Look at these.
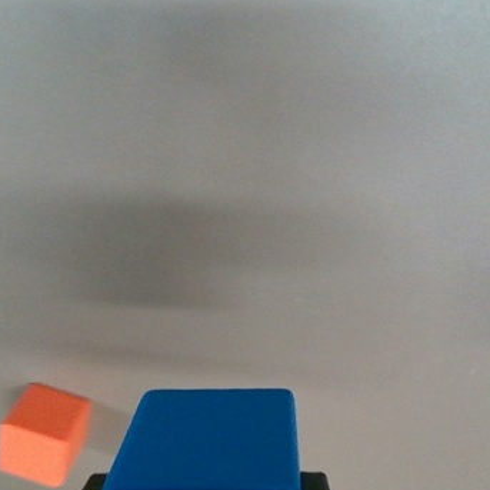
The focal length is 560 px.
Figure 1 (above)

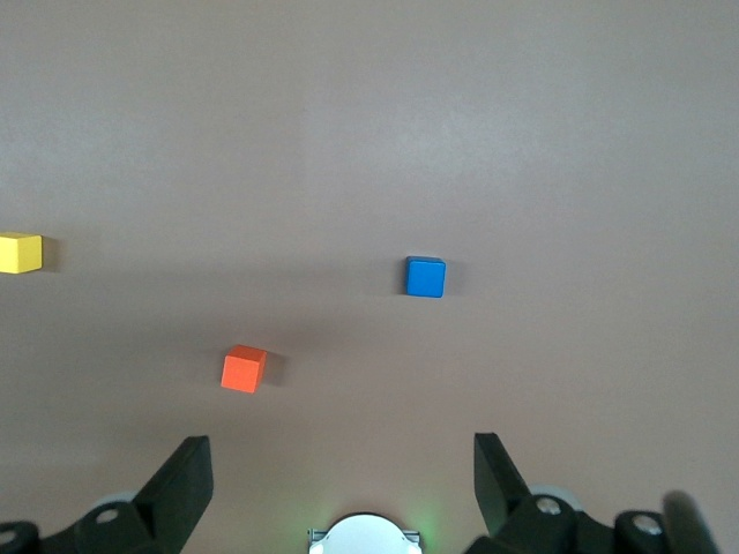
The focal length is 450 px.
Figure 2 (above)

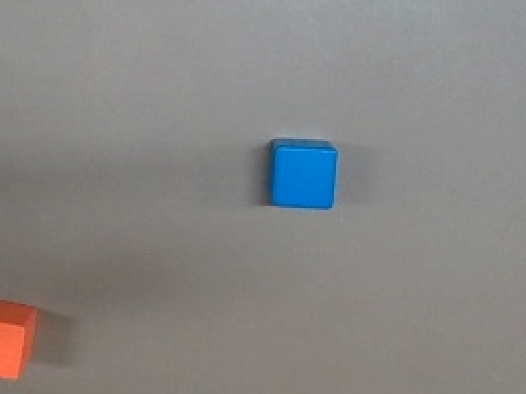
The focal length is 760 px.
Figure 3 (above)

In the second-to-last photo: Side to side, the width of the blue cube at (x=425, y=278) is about 0.054 meters.
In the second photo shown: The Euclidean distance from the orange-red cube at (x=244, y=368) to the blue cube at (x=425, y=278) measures 0.289 meters.
